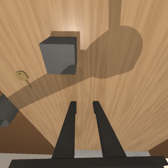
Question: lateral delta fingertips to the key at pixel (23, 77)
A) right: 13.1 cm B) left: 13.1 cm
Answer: B) left: 13.1 cm

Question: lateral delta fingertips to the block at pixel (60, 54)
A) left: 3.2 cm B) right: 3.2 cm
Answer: A) left: 3.2 cm

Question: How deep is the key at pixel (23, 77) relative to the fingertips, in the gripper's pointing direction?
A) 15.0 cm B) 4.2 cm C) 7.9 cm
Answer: C) 7.9 cm

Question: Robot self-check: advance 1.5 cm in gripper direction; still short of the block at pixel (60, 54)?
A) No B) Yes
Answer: B) Yes

